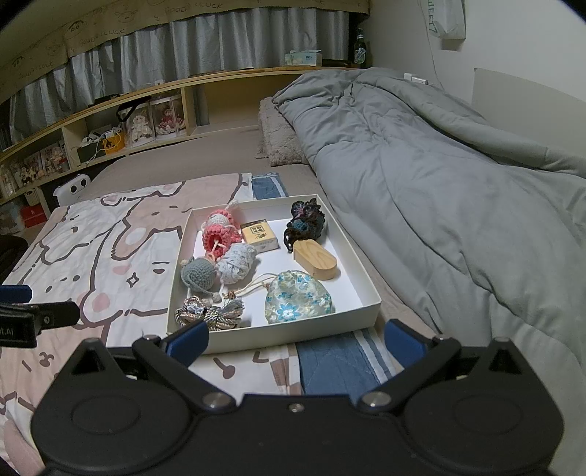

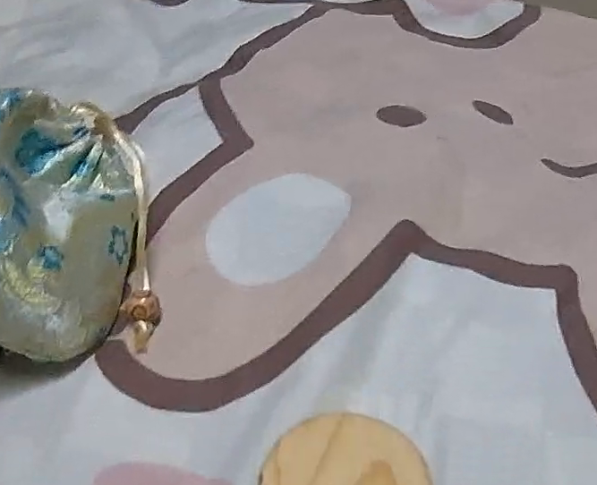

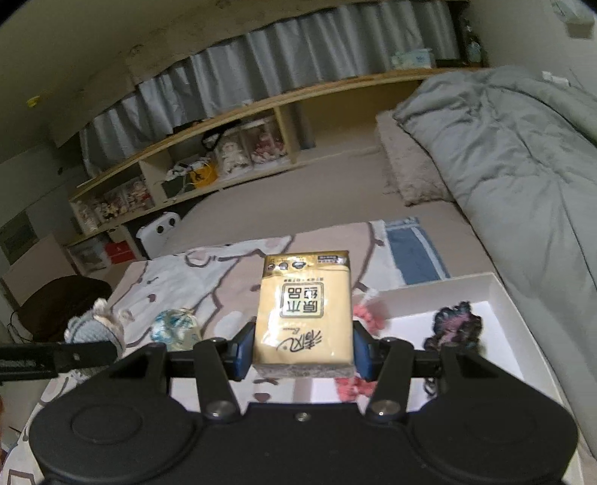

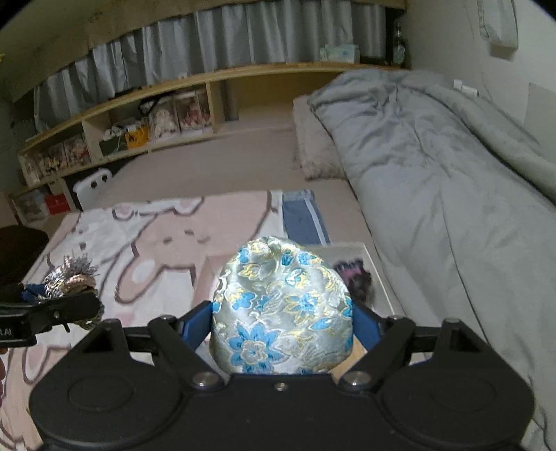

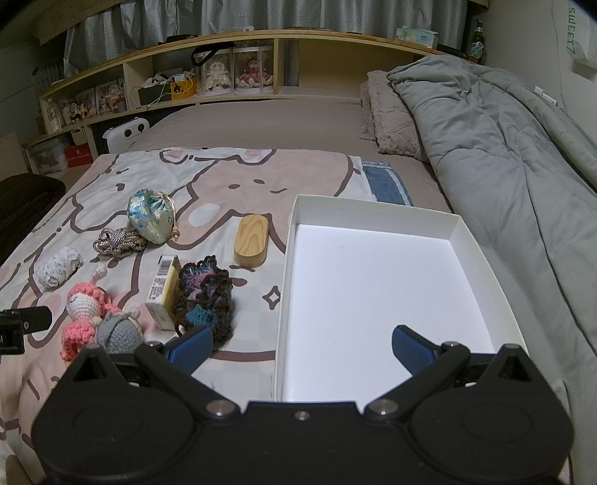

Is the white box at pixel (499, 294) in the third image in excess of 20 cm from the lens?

yep

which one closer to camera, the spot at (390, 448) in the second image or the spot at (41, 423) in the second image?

The spot at (390, 448) in the second image is closest.

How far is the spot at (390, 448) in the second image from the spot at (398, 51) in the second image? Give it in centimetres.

Looks like 27.5 cm.

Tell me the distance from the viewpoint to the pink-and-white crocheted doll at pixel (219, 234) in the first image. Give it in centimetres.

It's roughly 45.6 cm from the lens.

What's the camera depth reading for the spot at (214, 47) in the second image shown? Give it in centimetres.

Around 36.6 cm.

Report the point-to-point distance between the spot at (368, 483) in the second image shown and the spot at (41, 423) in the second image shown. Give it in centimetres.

Approximately 11.2 cm.

